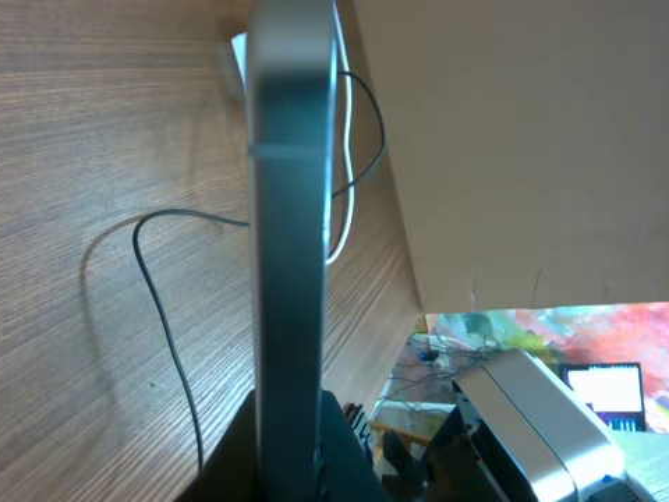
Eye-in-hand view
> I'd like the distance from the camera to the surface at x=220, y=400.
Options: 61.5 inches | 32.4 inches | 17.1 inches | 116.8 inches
17.1 inches
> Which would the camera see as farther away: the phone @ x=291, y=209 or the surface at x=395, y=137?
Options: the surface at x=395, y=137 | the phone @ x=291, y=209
the surface at x=395, y=137
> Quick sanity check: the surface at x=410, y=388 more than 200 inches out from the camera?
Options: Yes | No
No
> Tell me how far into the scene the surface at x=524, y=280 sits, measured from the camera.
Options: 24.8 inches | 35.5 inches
35.5 inches
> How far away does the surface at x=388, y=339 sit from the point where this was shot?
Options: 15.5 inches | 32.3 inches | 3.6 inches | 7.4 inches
32.3 inches
